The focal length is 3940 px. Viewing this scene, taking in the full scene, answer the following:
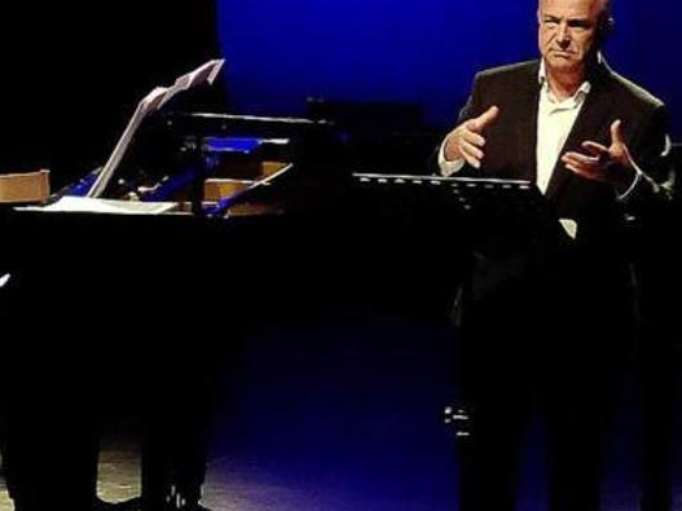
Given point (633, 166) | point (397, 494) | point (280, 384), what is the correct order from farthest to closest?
point (280, 384) > point (397, 494) > point (633, 166)

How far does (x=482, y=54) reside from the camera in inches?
667

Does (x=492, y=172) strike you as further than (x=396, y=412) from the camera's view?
No

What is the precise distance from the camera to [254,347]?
1601cm

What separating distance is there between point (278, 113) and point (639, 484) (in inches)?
224

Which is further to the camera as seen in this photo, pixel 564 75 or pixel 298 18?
pixel 298 18

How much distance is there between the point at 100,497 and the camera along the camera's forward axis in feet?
38.0

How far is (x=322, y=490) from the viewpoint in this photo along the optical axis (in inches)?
459

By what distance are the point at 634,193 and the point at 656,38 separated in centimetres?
828

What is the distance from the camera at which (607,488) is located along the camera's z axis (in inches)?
461

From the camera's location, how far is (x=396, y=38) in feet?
55.8

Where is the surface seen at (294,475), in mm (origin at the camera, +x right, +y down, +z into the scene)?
(-142, 671, 12013)

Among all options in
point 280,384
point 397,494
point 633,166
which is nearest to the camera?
point 633,166

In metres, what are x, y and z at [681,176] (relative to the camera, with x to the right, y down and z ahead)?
(0.84, -0.19, 9.75)

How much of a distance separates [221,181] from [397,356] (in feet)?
17.8

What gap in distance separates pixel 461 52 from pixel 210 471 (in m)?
5.13

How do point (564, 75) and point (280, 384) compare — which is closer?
point (564, 75)

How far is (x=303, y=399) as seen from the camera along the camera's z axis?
14030 millimetres

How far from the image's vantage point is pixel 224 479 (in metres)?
12.0

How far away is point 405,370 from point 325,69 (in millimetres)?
2494

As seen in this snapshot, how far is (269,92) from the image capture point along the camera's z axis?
56.3ft

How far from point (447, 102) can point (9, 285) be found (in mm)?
8463

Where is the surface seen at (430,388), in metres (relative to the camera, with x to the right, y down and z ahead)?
(0.32, 0.48, 14.30)
